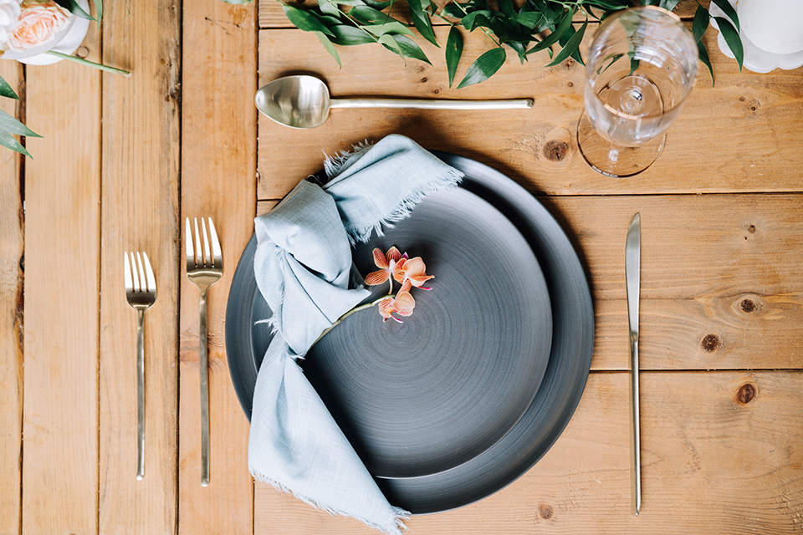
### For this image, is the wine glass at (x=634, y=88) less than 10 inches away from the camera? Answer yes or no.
No.

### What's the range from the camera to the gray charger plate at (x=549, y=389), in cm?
Around 47.3 centimetres.

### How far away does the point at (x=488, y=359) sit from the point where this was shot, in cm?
Around 47.6 centimetres.

